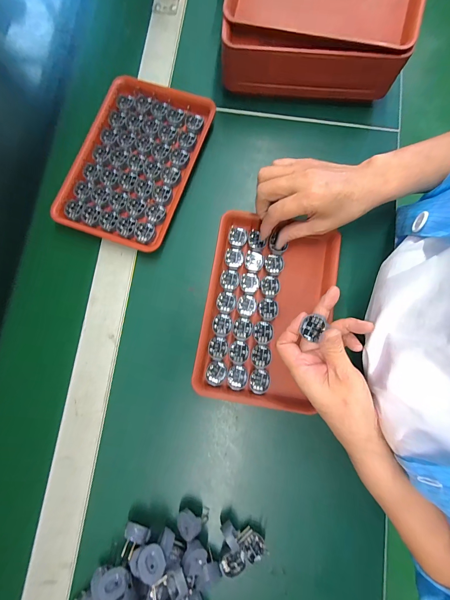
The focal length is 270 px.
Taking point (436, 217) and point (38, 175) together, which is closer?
point (436, 217)

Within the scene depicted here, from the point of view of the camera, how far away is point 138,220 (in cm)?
36.8

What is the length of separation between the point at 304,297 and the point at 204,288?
13.2cm

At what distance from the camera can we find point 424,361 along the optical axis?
231 mm

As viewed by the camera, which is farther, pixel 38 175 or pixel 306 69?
pixel 38 175

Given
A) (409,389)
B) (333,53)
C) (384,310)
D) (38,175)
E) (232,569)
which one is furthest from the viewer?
(38,175)

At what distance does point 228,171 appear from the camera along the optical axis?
393 mm

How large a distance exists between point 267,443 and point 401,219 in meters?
0.324

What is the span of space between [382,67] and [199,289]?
36.9 cm

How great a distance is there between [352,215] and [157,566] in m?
0.411

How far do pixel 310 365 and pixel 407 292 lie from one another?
0.111 metres

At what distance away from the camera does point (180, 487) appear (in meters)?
0.334

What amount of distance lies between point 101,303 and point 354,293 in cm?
33.6

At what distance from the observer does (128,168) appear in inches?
15.03

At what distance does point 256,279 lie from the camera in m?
0.357

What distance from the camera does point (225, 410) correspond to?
1.122 feet

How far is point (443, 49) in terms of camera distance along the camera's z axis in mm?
1173

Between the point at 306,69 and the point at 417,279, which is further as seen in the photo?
the point at 306,69

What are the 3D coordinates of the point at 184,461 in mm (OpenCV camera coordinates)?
(-50, 201, 340)

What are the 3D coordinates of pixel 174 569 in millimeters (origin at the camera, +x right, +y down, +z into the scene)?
(-51, 276, 280)

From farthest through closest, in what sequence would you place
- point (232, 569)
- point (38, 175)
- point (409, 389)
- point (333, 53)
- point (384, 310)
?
point (38, 175)
point (333, 53)
point (232, 569)
point (384, 310)
point (409, 389)

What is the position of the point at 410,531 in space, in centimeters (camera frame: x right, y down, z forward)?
(17.7, 22.1, 26.1)

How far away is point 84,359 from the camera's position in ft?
1.123
